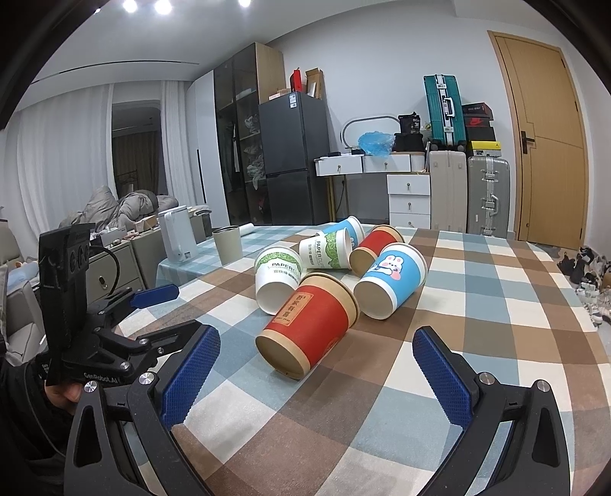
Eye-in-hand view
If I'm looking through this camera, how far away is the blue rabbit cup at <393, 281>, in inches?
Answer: 10.5 inches.
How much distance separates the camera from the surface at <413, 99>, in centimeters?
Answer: 195.4 centimeters.
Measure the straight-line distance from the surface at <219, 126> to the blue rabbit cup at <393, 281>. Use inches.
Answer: 154.3 inches.
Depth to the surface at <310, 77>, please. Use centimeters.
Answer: 243.1 centimeters.
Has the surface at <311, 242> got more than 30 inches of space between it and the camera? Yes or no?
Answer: No.
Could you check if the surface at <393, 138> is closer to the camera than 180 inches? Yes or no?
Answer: Yes.
